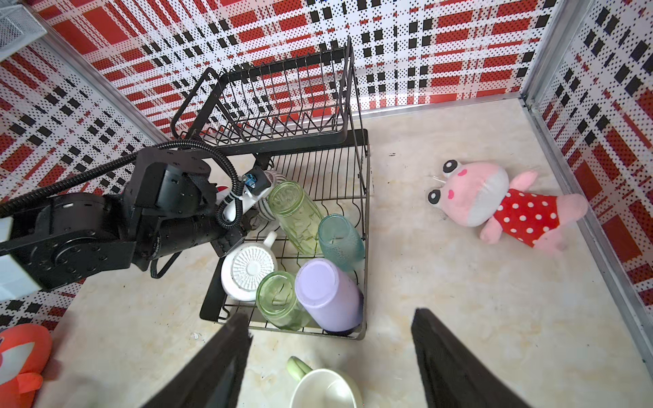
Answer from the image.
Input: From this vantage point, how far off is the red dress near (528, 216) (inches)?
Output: 14.2 in
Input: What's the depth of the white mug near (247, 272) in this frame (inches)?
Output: 15.3 in
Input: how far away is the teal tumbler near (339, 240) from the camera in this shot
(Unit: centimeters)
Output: 35.4 cm
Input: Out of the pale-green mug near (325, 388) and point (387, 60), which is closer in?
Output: the pale-green mug near (325, 388)
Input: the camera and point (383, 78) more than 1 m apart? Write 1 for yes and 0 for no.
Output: 0
